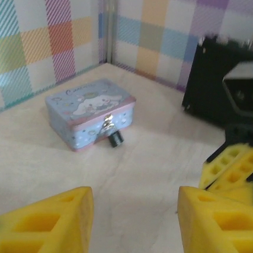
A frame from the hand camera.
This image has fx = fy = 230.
- The padlock seen at column 115, row 138 is how far from the camera in inches? No need to be exact.
- 20 in
- need to line the fingers up with the padlock seen at column 115, row 138, which way, left or right?
- Left
